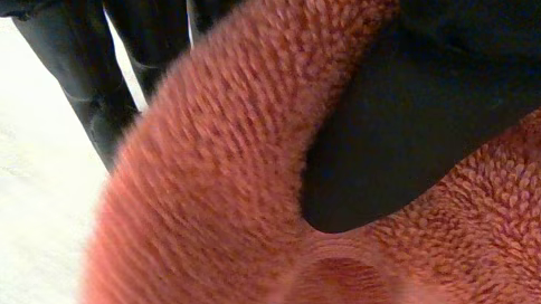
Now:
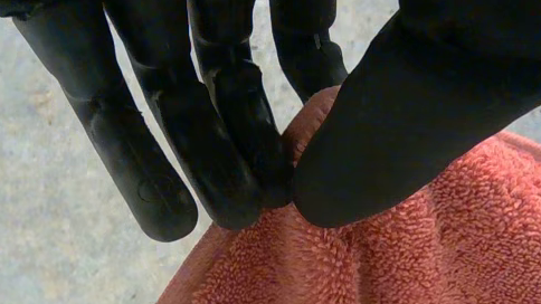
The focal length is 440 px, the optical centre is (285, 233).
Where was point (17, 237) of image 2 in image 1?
out of view
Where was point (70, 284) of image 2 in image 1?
out of view
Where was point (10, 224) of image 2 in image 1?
out of view
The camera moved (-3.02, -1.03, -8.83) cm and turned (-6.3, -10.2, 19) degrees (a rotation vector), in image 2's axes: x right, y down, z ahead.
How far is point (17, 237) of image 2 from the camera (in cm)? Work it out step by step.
Same point in image 1: out of view, so can't triangulate
Depth by eye ≈ 61.1 cm
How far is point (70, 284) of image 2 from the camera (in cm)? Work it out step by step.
Same point in image 1: out of view, so can't triangulate
Depth by eye ≈ 63.6 cm
